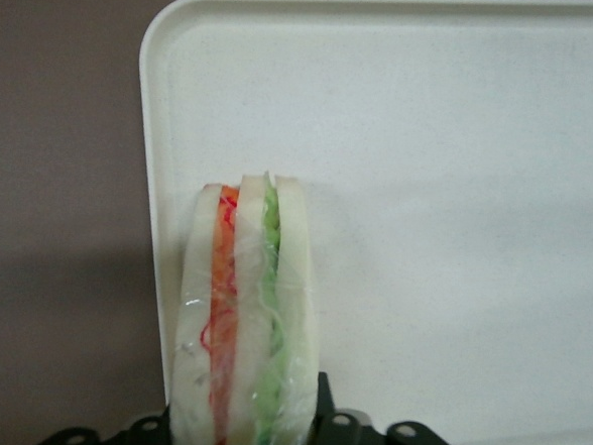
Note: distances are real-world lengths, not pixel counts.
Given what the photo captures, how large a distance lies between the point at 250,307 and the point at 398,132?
0.448 feet

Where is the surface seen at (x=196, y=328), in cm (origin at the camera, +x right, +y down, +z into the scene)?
(-3.2, 3.4, 12.4)

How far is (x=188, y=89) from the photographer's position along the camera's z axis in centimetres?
20.3

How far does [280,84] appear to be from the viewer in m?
0.21

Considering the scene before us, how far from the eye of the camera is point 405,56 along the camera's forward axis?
21.1 cm

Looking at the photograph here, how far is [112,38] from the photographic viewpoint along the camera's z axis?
0.20 metres

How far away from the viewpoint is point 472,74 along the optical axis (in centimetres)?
21.5

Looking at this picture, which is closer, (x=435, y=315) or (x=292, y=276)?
(x=292, y=276)

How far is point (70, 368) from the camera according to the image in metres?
0.21

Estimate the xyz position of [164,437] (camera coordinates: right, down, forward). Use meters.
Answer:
(-0.035, 0.058, 0.104)

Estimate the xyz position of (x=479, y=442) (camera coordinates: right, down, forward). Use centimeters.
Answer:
(10.9, 13.1, 22.4)

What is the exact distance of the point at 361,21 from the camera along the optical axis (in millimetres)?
209

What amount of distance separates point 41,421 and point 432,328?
0.22 meters

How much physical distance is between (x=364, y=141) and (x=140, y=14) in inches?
5.15

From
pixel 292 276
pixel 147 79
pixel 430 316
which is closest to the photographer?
pixel 292 276

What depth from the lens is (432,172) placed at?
0.21 m

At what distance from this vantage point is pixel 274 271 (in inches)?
5.20

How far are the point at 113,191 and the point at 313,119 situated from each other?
0.361 feet

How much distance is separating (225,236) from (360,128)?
0.11 meters

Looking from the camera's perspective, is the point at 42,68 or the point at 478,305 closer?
the point at 42,68

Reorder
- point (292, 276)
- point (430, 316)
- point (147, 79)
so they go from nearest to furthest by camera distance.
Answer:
1. point (292, 276)
2. point (147, 79)
3. point (430, 316)

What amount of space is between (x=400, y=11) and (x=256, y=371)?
195mm
